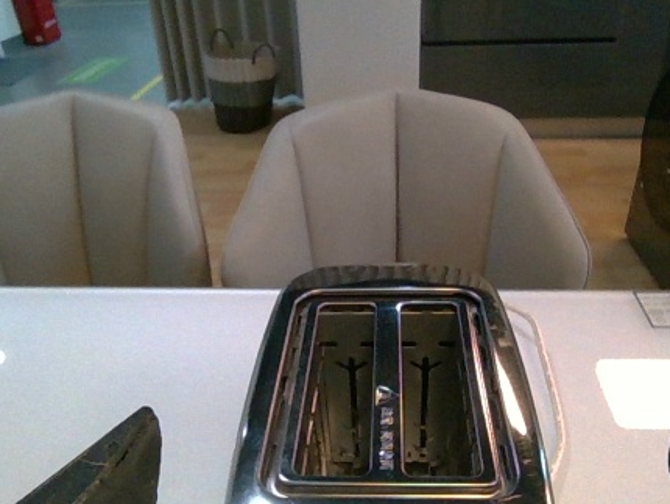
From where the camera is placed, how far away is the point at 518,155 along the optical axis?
0.86 m

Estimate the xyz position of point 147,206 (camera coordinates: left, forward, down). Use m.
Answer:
(0.278, 0.941, -0.066)

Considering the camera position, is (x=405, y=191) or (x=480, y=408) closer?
(x=480, y=408)

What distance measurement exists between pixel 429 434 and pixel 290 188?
48.9 centimetres

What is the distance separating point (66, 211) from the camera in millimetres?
992

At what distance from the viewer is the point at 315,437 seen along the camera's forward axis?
1.073ft

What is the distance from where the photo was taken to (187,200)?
2.956 feet

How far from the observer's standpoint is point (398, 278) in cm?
41.8

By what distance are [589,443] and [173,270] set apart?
61.2 cm

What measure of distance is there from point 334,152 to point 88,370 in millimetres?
438

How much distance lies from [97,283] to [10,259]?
0.13 meters

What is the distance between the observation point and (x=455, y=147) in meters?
0.89

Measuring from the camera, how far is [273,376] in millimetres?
341

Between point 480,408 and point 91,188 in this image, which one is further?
point 91,188

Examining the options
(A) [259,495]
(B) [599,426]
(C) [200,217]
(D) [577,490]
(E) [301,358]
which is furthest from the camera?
(C) [200,217]

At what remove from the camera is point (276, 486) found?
0.28 m

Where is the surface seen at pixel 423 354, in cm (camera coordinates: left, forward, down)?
(-6.0, 41.7, 7.0)

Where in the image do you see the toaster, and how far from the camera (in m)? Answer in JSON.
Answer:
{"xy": [388, 428], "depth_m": 0.303}
